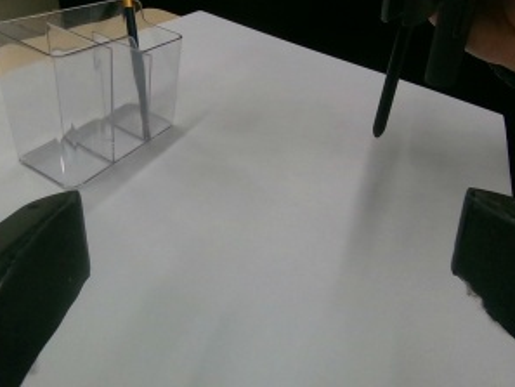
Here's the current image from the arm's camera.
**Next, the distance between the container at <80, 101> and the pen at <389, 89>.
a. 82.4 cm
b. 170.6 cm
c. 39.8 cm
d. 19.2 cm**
d.

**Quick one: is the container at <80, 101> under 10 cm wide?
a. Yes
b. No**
b.

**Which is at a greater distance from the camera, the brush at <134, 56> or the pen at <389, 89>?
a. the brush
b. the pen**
a.

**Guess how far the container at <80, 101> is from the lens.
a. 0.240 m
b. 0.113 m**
a.

